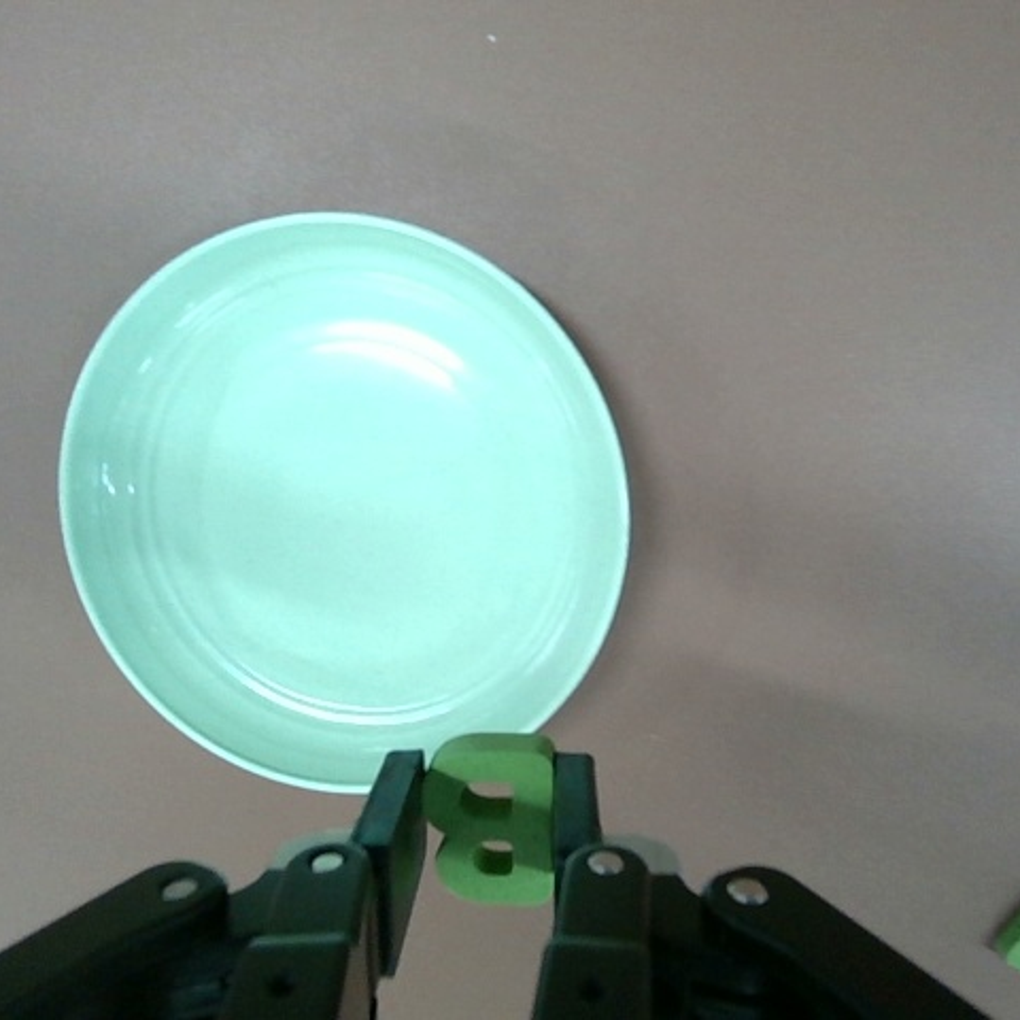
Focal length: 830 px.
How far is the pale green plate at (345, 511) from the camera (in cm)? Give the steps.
True span ≈ 19.7 cm
Edge pixels: (79, 586), (603, 403)
Apparent span = √((603 - 79)² + (586 - 403)²) = 555 px
Distance = focal length × true span / apparent span = 830 × 19.7 / 555 = 29.5 cm
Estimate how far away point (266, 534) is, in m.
0.31
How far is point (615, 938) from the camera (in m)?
0.10
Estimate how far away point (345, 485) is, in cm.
29.9
